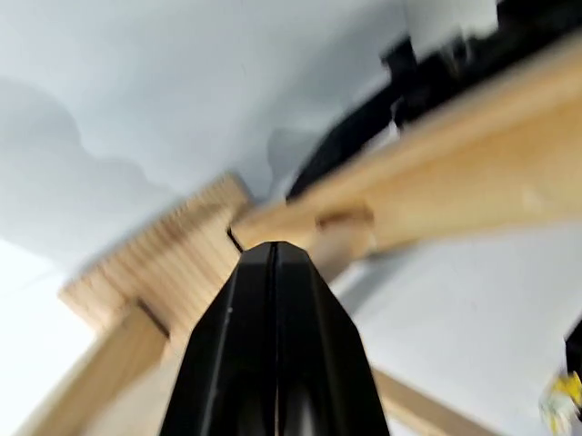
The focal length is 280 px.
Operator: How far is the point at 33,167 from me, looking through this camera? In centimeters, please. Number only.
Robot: 17.7
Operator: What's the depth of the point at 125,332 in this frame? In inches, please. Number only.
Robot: 6.9
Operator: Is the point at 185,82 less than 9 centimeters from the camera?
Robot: No.
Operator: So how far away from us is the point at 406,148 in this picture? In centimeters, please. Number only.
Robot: 8.7
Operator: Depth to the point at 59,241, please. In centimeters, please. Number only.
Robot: 18.6
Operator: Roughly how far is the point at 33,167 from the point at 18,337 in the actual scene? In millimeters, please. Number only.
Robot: 112
